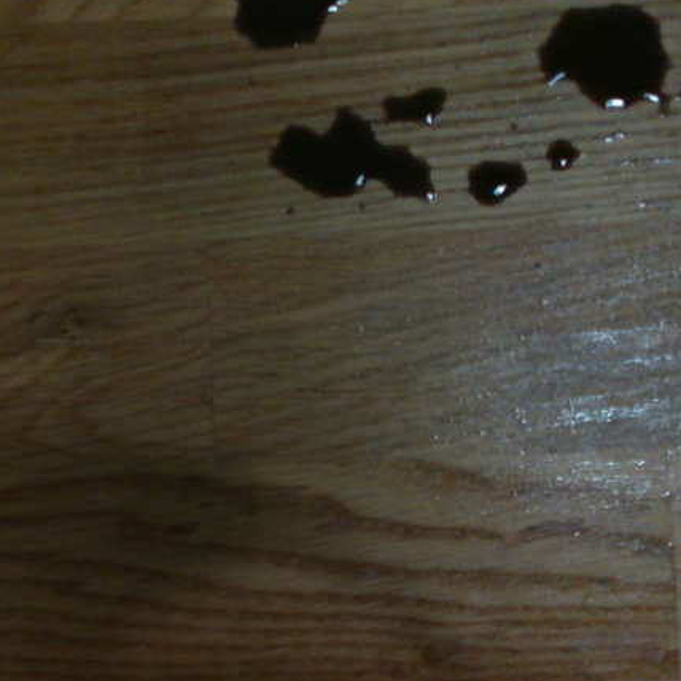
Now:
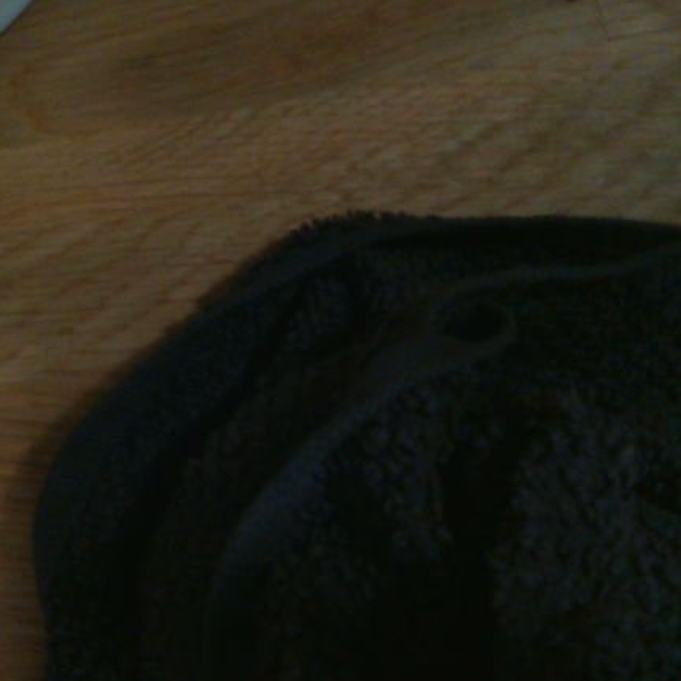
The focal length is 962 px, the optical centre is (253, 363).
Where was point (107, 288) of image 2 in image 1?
out of view
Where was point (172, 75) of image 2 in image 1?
out of view
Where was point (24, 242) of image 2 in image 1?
out of view
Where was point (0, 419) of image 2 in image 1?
out of view
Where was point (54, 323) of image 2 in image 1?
out of view
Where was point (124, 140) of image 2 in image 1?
out of view
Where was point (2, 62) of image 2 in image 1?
out of view
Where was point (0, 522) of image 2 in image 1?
out of view
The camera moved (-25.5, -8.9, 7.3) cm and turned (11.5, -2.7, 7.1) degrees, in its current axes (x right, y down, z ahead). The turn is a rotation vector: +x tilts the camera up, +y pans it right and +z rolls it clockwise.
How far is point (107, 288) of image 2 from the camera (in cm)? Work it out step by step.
Match in image 1: out of view, so can't triangulate
Depth ≈ 18.3 cm
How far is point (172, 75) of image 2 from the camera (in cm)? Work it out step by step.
Match in image 1: out of view, so can't triangulate
Depth ≈ 19.2 cm
